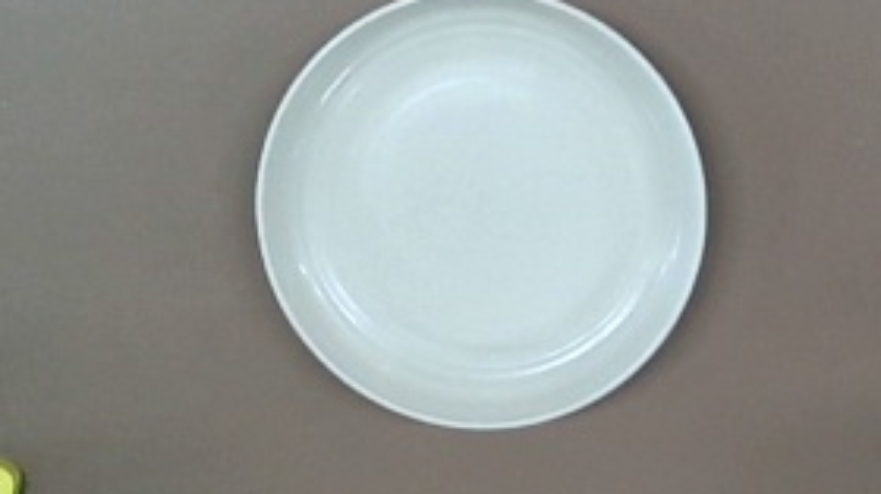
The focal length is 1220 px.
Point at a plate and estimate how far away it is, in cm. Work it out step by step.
Pixel: (482, 165)
Edges: (256, 207), (703, 207)
Apparent size = 703 - 256 = 447 px
Real size ~ 19.7 cm
Distance = focal length * real size / apparent size = 1220 * 19.7 / 447 = 53.8 cm
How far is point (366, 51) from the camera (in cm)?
53.4
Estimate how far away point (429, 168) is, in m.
0.55
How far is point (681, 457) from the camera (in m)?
0.58
